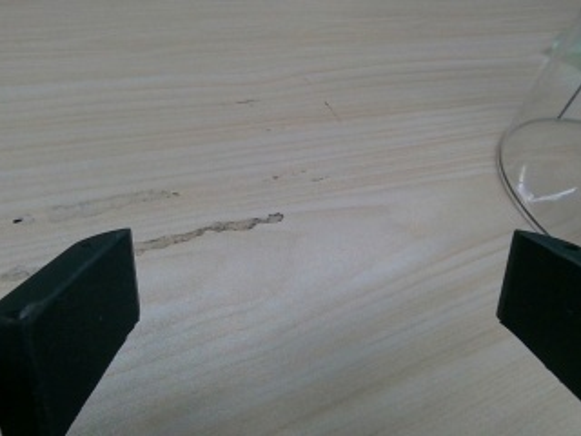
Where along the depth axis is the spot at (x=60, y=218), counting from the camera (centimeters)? Maybe 14.9 cm.
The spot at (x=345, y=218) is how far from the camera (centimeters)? 17.0 cm or so.
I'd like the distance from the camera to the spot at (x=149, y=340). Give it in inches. Roughly 4.9 in from the viewpoint.
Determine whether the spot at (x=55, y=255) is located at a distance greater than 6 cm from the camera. yes
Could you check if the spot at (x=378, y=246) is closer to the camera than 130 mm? no
